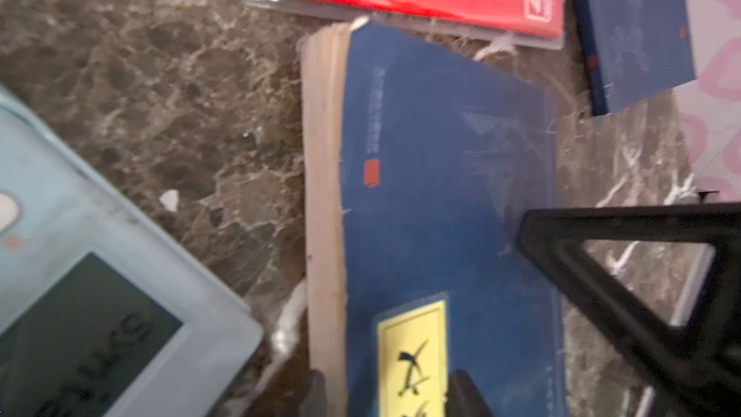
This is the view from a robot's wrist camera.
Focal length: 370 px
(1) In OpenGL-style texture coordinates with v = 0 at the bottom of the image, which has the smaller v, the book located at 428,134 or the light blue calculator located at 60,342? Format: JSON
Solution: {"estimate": "the light blue calculator"}
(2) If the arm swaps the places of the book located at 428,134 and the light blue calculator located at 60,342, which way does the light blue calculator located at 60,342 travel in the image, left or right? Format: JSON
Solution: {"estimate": "right"}
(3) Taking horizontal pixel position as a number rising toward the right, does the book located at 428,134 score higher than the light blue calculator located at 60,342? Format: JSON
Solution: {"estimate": "yes"}
